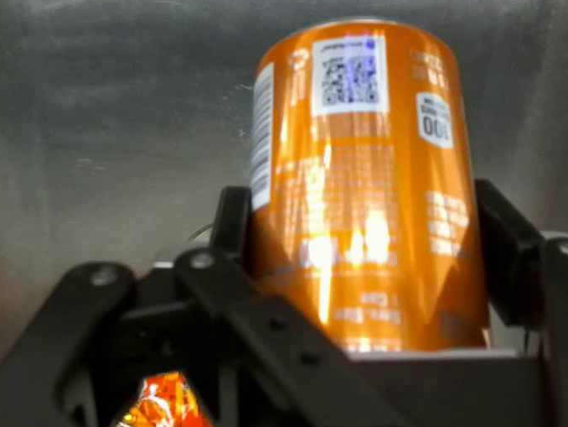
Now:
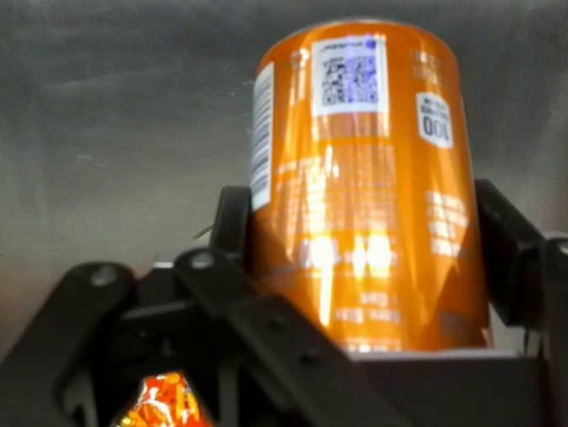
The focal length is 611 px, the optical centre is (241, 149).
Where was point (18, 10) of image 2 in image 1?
[21, 21]
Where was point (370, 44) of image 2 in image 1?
moved
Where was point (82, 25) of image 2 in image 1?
[81, 34]
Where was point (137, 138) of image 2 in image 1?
[135, 142]
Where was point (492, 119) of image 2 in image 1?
[472, 118]
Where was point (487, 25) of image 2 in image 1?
[465, 28]
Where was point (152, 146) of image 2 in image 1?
[149, 149]
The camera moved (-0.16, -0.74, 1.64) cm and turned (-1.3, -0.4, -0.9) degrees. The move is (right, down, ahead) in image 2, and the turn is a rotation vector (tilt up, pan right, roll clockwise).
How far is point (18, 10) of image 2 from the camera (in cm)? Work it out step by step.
In image 1: (21, 21)
Lens distortion: small
Corrected for the turn = (21, 21) rotated by (1.3, 0.4, 0.9) degrees = (27, 3)
Parallax in x = 27 - 18 = 9 px, too small to triangulate
Depth: about 31.4 cm
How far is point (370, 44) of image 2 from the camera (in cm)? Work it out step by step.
In image 1: it moved, so can't triangulate
Depth: about 15.0 cm
